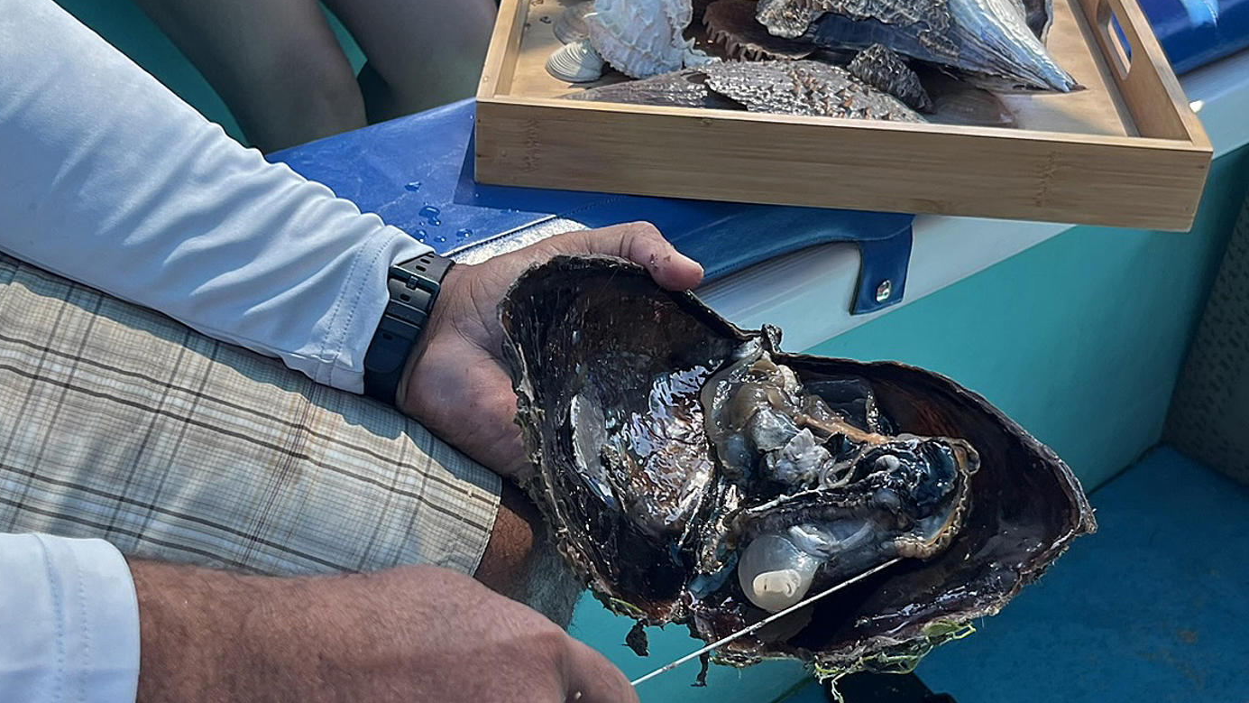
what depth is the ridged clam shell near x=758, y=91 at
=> 92.7 centimeters
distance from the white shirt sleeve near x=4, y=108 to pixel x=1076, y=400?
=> 84.2 centimeters
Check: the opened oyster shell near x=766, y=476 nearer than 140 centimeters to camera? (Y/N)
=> Y
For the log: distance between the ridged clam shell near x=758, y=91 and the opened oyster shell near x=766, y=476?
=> 30.1 centimeters
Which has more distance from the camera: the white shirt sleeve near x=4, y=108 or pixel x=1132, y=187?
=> Pixel x=1132, y=187
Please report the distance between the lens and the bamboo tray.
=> 90.1 centimeters
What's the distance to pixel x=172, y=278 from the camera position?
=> 75.2 centimeters
